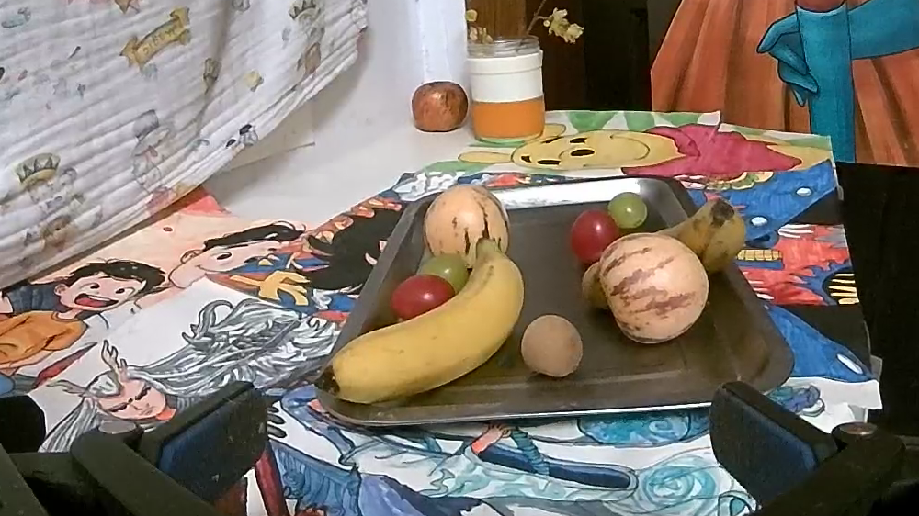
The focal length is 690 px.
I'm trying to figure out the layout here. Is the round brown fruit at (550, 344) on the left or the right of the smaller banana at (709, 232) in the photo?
left
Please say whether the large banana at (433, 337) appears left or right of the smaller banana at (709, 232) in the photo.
left
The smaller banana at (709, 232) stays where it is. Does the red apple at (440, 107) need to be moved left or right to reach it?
right
